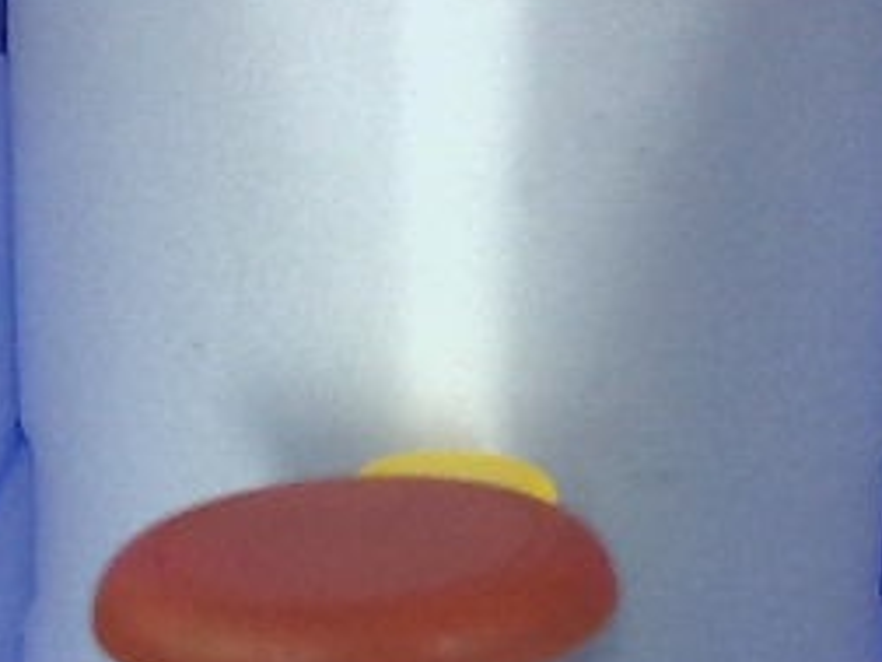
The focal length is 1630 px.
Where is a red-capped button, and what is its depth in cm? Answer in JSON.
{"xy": [344, 607], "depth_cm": 13.7}
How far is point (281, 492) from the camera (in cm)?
16.3
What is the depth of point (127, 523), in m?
0.314
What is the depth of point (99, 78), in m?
0.297
